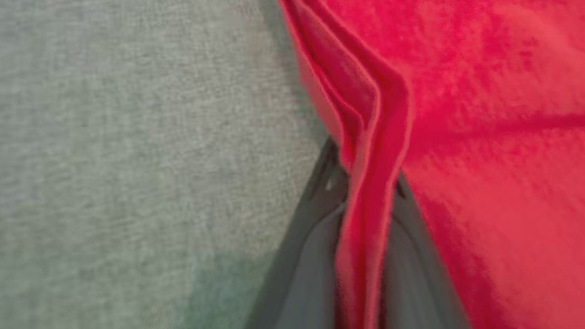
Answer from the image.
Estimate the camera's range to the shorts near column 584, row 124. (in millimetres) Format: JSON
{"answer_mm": 92}
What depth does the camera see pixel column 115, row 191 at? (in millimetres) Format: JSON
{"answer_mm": 92}
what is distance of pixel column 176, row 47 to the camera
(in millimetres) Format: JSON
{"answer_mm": 101}
